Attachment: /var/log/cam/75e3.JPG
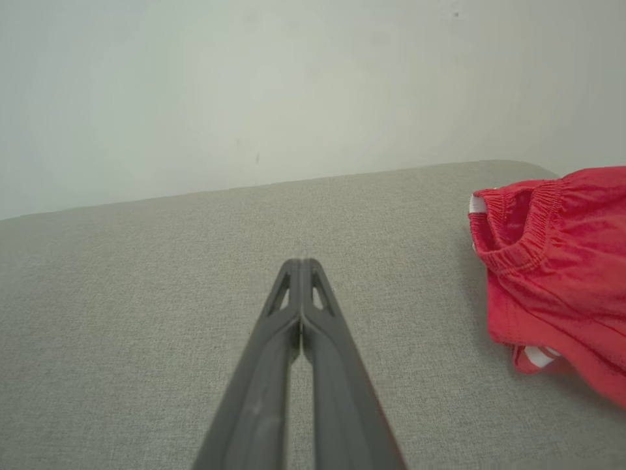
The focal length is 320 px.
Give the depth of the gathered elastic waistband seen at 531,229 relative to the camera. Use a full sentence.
The distance from the camera to the gathered elastic waistband seen at 531,229 is 206 mm.
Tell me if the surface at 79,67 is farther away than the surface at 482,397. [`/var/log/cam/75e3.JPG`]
Yes
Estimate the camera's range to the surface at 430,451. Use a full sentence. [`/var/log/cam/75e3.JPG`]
The distance from the camera to the surface at 430,451 is 178 mm.
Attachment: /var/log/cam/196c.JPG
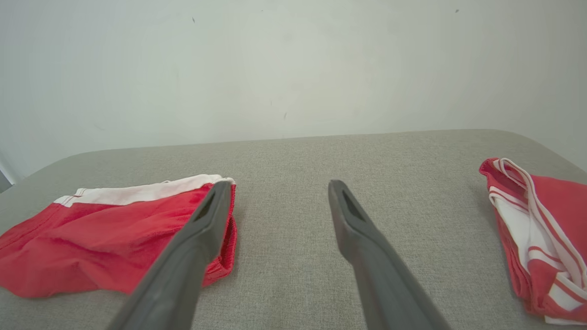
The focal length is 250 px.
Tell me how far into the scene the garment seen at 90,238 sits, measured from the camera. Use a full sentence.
The garment seen at 90,238 has a depth from the camera of 239 mm.
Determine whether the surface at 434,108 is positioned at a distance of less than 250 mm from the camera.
No
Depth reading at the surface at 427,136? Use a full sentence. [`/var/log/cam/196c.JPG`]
The distance from the camera to the surface at 427,136 is 451 mm.
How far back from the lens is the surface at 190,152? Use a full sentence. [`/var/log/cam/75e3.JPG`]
The surface at 190,152 lies at roughly 648 mm from the camera.
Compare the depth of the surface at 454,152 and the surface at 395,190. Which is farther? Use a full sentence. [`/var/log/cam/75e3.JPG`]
Depth comparison of the surface at 454,152 and the surface at 395,190: the farther is the surface at 454,152.
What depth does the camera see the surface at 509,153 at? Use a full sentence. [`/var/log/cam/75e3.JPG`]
The range from the camera to the surface at 509,153 is 642 mm.
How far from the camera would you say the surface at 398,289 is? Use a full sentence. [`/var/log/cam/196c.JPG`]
In camera coordinates, the surface at 398,289 has a depth of 61 mm.
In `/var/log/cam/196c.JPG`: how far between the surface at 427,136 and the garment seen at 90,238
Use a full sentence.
Going straight from the surface at 427,136 to the garment seen at 90,238 covers 512 mm.
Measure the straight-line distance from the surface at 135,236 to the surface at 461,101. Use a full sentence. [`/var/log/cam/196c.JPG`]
The 3D distance between the surface at 135,236 and the surface at 461,101 comes to 681 mm.
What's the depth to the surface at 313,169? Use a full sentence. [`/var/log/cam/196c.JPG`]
The distance between the lens and the surface at 313,169 is 368 mm.
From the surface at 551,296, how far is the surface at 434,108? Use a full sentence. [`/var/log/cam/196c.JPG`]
The vector from the surface at 551,296 to the surface at 434,108 has a length of 515 mm.
